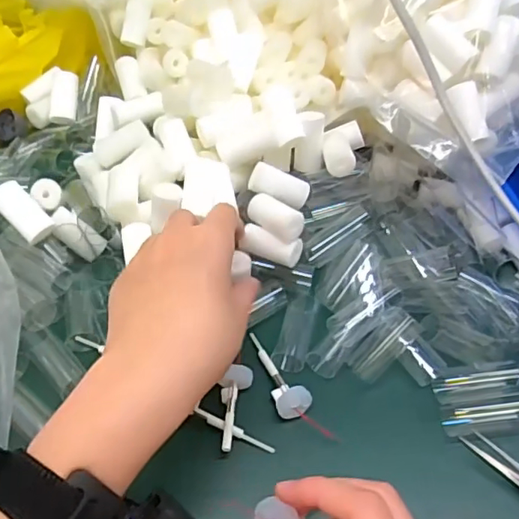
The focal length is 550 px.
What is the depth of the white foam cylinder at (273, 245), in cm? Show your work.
Opposite edges: (241, 236), (300, 255)
Actual size ~ 4.2 cm
Apparent size = sqrt((300 - 241)**2 + (255 - 236)**2) = 62 px
Distance = focal length * actual size / apparent size = 550 * 4.2 / 62 = 37.3 cm
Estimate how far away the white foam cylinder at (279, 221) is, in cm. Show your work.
Opposite edges: (249, 202), (301, 233)
Actual size ~ 4.1 cm
Apparent size = sqrt((301 - 249)**2 + (233 - 202)**2) = 61 px
Distance = focal length * actual size / apparent size = 550 * 4.1 / 61 = 37.0 cm
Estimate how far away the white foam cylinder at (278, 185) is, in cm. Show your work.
Opposite edges: (251, 174), (307, 198)
Actual size ~ 4.3 cm
Apparent size = sqrt((307 - 251)**2 + (198 - 174)**2) = 61 px
Distance = focal length * actual size / apparent size = 550 * 4.3 / 61 = 38.8 cm
